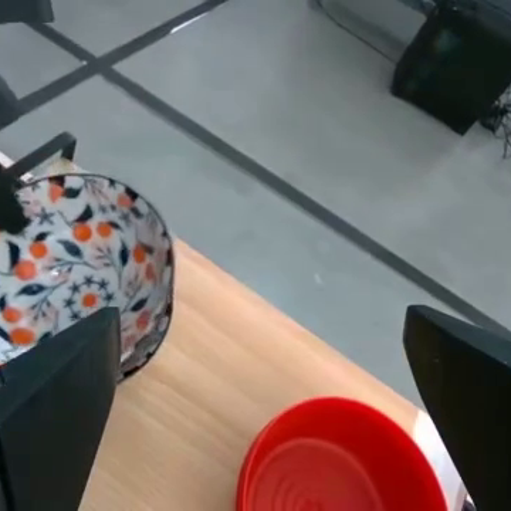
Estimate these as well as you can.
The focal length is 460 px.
**Question:** Sideways adjustment for the red bowl @ (339, 454), in centimetres?
**Answer:** 5.9 right

**Question:** Ignoring left-right and up-down, how far ahead of the fingers along the gripper's pointing direction is the red bowl @ (339, 454), in centimetres? Number only.
**Answer:** 13.8

**Question:** In the wrist cam, what up/down offset separates the end effector's pointing axis from the red bowl @ (339, 454), in centimetres?
**Answer:** 17.0 down

